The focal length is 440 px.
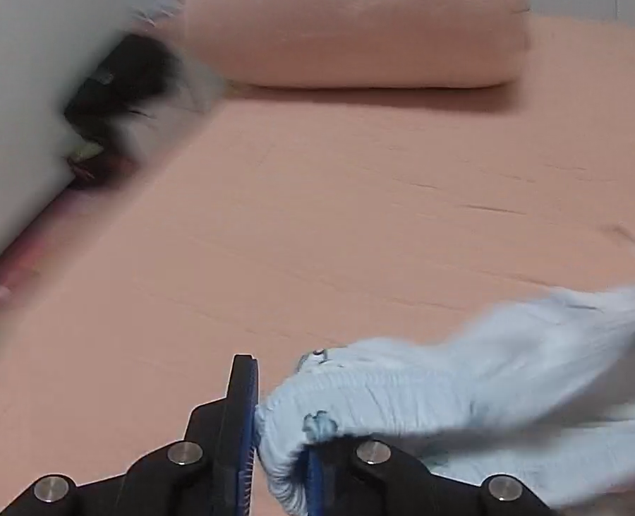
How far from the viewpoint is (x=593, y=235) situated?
39.7 centimetres

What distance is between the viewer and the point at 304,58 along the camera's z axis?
656 millimetres

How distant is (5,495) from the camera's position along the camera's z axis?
313mm

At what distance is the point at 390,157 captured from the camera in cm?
56.0

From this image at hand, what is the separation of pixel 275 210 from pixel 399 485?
47.8 centimetres

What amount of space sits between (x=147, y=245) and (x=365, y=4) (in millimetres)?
452

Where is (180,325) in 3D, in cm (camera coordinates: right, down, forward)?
(-14.0, 7.1, 43.2)

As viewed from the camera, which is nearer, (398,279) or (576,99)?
(398,279)

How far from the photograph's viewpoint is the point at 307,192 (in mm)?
547

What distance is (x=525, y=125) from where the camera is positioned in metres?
0.559

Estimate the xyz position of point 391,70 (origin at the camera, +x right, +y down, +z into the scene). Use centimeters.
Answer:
(11.9, -28.7, 62.6)

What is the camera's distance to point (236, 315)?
42.7 centimetres

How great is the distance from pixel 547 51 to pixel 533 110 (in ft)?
0.944

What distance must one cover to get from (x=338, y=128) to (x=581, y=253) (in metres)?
0.402

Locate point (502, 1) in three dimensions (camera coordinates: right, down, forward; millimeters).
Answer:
(257, -338, 472)

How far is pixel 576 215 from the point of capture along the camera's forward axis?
16.55 inches

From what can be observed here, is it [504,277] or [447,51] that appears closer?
[504,277]

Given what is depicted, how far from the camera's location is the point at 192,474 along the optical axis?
0.072m

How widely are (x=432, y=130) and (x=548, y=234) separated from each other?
248mm

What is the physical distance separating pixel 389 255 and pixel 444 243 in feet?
0.195

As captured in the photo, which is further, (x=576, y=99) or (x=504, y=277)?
(x=576, y=99)
